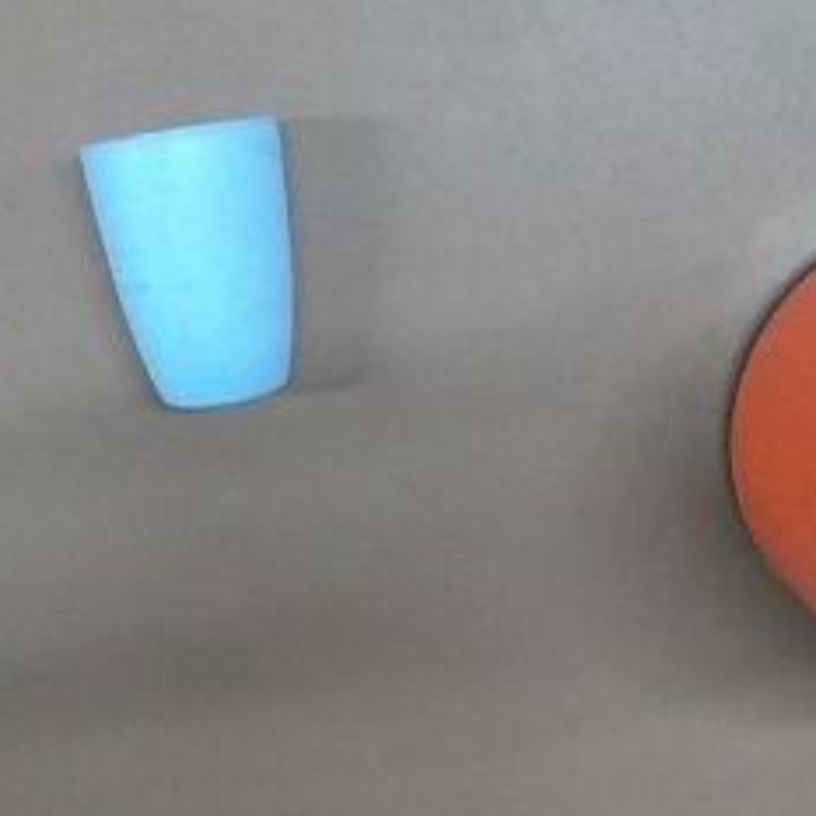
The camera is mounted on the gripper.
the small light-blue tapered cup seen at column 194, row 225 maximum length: 106 mm
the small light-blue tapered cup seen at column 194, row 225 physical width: 66 mm
